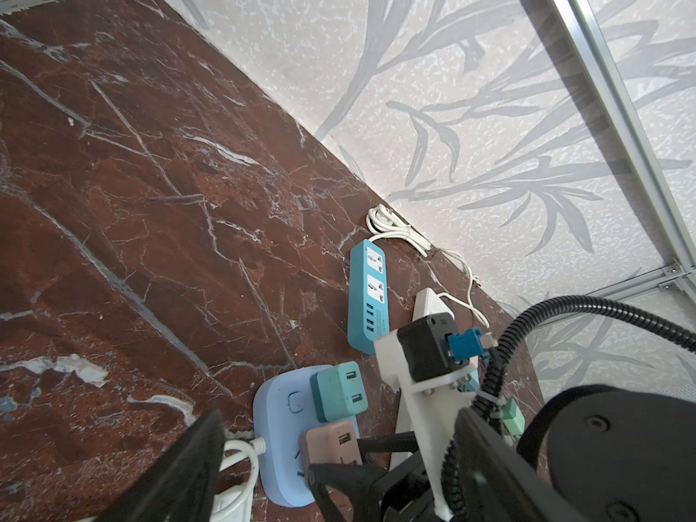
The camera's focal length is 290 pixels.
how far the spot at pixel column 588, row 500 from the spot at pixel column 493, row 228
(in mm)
706 mm
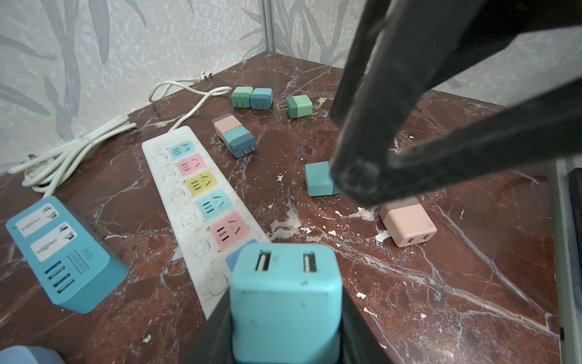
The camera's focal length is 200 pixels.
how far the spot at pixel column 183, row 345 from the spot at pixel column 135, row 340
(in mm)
46 mm
